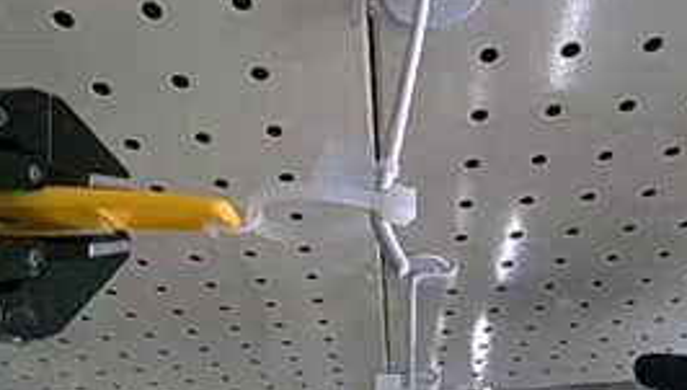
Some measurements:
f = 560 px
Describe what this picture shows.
A black gripper holds a yellow item with a translucent plastic loop that reaches around a white metal hook, in front of a pale board full of holes.
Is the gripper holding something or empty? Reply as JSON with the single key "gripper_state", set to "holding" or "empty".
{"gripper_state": "holding"}
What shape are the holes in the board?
Round
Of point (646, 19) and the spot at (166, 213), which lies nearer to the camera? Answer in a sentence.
Of point (646, 19) and the spot at (166, 213), the shallower in depth is the spot at (166, 213).
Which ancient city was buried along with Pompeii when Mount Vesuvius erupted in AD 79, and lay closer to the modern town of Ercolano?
It was Herculaneum.
